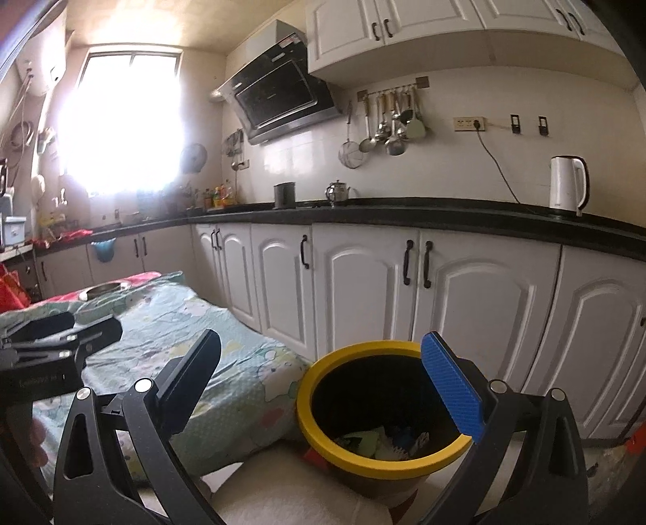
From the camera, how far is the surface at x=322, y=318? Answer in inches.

36.8 inches

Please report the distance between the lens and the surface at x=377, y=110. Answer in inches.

44.8 inches

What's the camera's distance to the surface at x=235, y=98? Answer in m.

1.513 metres

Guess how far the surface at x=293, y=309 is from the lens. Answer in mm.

1045 millimetres

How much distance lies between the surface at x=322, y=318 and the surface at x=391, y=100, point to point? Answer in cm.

114.6 centimetres

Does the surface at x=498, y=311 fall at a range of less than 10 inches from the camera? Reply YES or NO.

NO

